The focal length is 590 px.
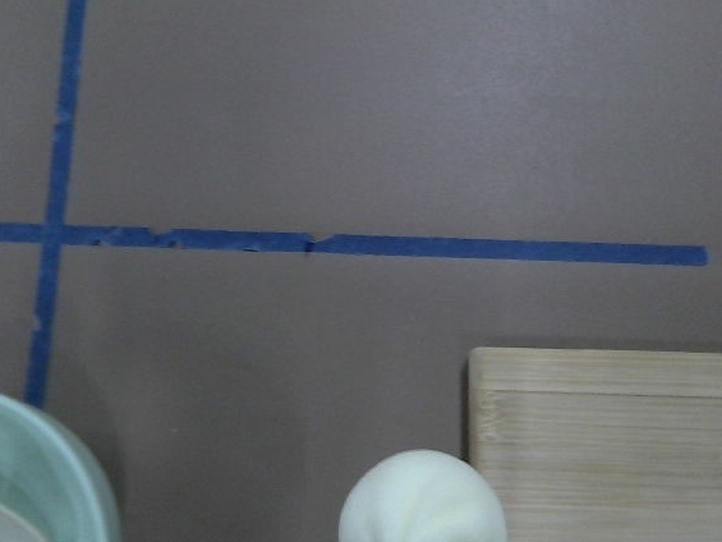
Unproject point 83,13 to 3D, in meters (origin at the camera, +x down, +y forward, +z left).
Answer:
(-0.136, 0.318, 0.146)

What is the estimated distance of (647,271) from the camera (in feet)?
0.942

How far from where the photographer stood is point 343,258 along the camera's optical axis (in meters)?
0.292

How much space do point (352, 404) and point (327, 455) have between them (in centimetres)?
2.6

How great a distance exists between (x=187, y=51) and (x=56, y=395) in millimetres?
184

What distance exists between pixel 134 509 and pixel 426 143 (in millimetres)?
224

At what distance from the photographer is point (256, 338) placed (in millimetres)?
286

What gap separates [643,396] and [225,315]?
0.648 ft

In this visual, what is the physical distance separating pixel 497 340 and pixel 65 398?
207 mm

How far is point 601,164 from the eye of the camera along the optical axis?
0.977 feet

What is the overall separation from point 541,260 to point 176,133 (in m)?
0.194

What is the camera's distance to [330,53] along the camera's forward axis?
31.2 cm

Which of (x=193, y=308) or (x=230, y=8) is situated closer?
(x=193, y=308)

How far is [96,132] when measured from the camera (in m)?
0.306

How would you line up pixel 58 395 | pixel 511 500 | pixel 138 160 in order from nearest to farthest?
pixel 511 500, pixel 58 395, pixel 138 160

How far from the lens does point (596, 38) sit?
12.22 inches

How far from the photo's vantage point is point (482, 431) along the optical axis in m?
0.260

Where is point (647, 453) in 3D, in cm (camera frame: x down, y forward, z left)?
(8.1, 25.6, -12.7)

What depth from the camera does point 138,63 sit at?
31.3 cm

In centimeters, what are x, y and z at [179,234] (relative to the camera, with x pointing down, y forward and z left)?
(-1.8, 29.5, 9.0)

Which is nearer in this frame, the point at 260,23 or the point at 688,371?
the point at 688,371

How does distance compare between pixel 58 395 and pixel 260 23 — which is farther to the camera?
pixel 260 23

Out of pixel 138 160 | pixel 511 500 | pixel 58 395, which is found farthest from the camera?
pixel 138 160
